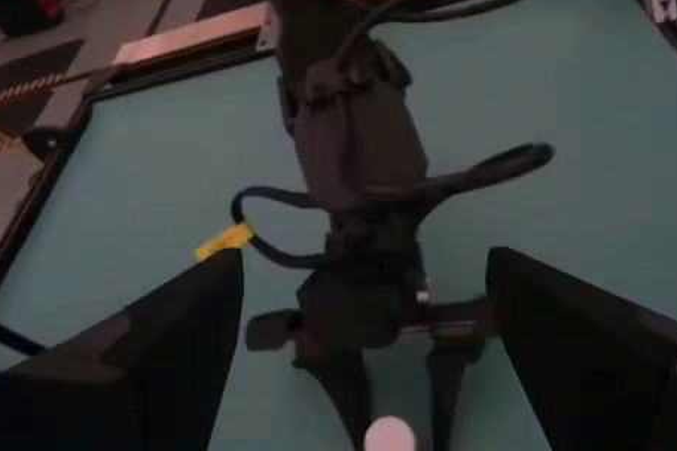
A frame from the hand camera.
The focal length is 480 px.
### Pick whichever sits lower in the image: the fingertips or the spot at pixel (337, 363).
In the image, the spot at pixel (337, 363) appears lower than the fingertips.

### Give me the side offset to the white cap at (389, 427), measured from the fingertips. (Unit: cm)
Measured sideways from the fingers, the position of the white cap at (389, 427) is 2.5 centimetres to the right.

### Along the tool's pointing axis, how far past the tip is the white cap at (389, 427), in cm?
Measured along the approach axis, the fingertips are short of the white cap at (389, 427) by 10.2 centimetres.

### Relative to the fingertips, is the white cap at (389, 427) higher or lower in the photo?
The white cap at (389, 427) is lower in the photo.

